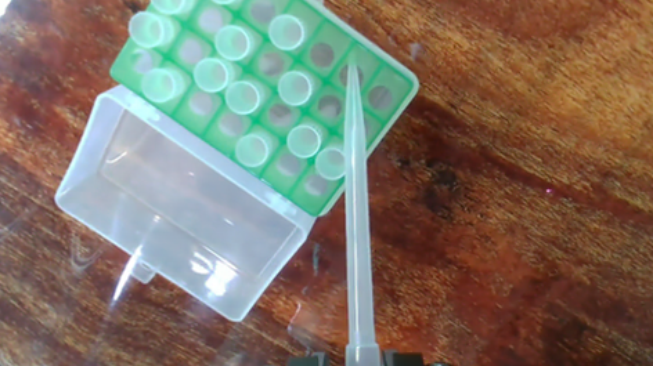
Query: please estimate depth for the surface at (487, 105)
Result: I'd say 0.417m.
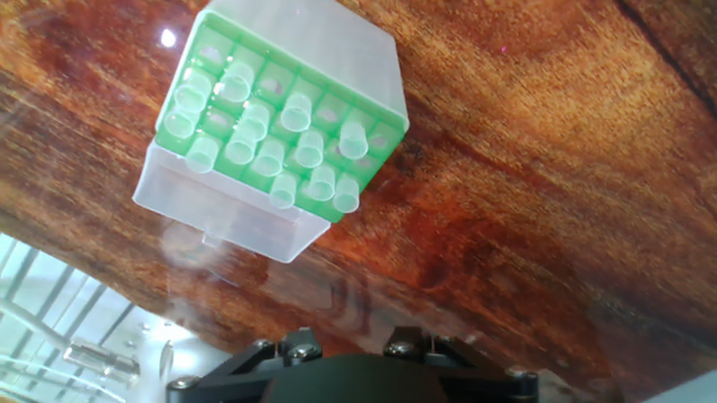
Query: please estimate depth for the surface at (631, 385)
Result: I'd say 0.676m.
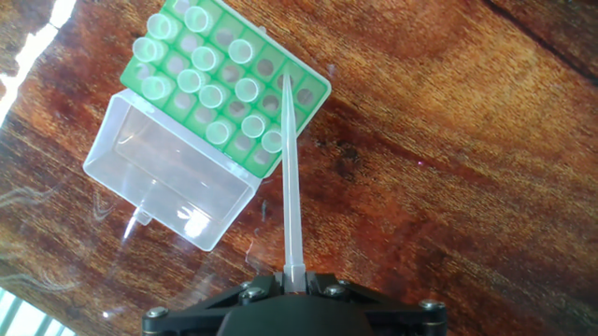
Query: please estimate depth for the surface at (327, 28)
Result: I'd say 0.405m.
